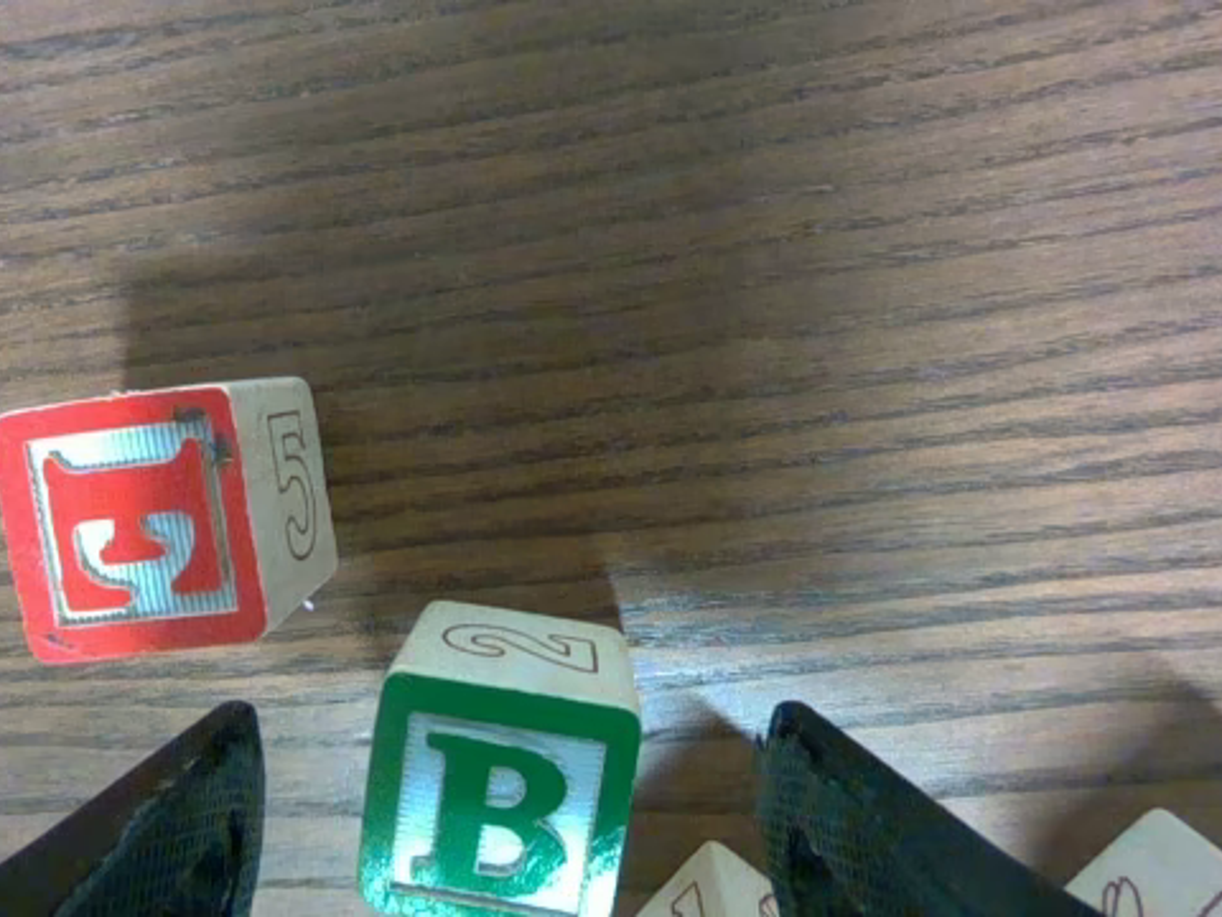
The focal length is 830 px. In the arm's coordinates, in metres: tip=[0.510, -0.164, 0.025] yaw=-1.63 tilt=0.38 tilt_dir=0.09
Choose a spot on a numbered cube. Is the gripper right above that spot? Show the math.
Numbered cube: at (505, 737)
Going straight down, the gripper lands at: (495, 752)
Offset right in the picture ≈ 0.001 m
Offset up in the picture ≈ 0.002 m
Picture right, in the arm's axes = (cos(yaw), sin(yaw)) = (cos(-1.63), sin(-1.63)) = (-0.059, -0.998)
Picture up, in the arm's axes = (-sin(yaw), cos(yaw)) = (0.998, -0.059)
Move = offset right × picture right + offset up × picture up = 0.001 × (-0.059, -0.998) + 0.002 × (0.998, -0.059) = (0.002, -0.001) m
Target = tip + move = (0.510, -0.164) + (0.002, -0.001) = (0.512, -0.165) m
Distance to move = √(0.002² + (-0.001)²) = 0.002 m
Lined up (within 0.02 m)? 0.002 < 0.02, so yes
